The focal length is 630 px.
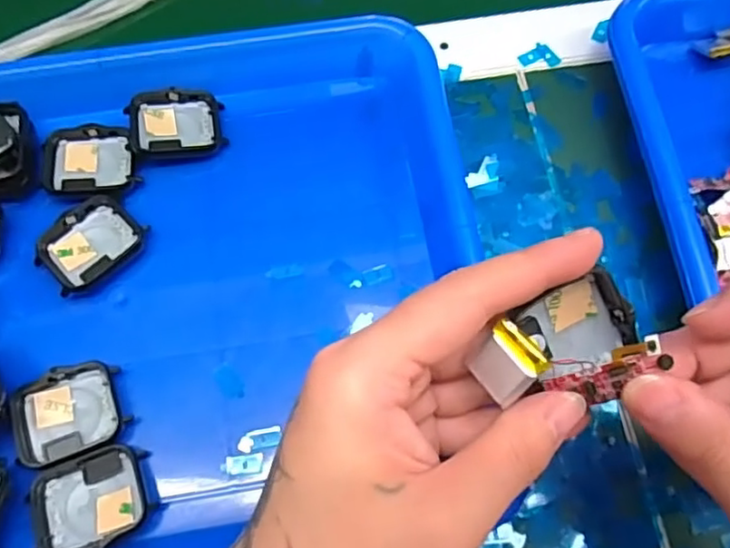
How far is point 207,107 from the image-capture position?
0.33 metres

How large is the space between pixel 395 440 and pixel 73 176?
0.750 feet

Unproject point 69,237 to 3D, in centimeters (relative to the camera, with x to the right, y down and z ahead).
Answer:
(-14.2, -1.8, 30.3)

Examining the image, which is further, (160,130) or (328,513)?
(160,130)

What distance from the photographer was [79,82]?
319mm

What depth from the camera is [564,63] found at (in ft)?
1.14

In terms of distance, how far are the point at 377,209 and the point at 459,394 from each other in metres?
0.13

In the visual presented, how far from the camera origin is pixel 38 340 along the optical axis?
0.28 m

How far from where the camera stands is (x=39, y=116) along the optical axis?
0.32m

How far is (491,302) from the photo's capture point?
17.6 centimetres

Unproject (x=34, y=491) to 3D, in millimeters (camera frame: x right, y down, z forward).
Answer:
(-135, 89, 258)

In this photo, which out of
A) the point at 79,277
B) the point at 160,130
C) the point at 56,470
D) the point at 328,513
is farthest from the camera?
the point at 160,130

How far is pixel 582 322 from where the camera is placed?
206 millimetres

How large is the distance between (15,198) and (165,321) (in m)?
0.10

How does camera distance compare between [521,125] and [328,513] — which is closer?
[328,513]

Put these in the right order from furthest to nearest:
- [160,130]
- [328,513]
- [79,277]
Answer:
[160,130] → [79,277] → [328,513]

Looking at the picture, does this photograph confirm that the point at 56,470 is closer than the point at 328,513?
No

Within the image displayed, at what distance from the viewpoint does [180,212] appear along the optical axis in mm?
307

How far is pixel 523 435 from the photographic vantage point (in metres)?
0.18

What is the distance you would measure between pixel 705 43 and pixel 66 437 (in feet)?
1.23

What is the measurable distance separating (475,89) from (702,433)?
222 mm

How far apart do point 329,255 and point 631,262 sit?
0.15 m

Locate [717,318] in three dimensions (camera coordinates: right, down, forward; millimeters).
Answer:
(100, 12, 178)
